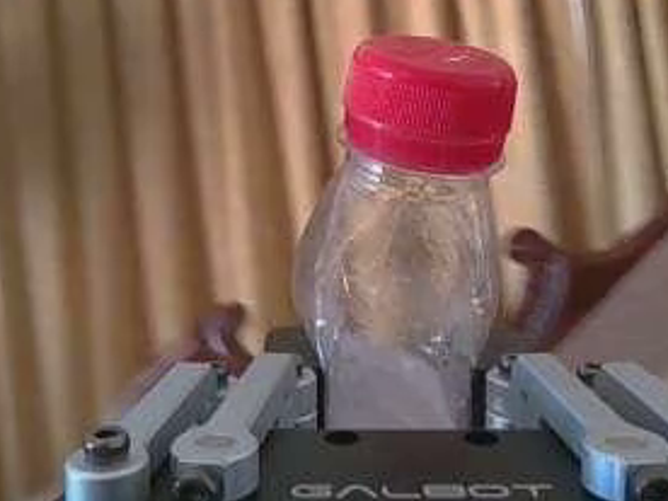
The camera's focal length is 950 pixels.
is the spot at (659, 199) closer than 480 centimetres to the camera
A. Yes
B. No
A
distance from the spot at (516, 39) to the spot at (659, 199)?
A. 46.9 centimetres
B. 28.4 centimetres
A
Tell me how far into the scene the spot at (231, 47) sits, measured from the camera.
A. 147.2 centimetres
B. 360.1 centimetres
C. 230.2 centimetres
C
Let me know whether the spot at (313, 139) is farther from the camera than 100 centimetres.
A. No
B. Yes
B
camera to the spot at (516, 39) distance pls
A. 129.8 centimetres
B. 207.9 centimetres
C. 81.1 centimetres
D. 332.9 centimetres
B
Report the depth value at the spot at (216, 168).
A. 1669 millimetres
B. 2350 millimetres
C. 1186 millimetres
B
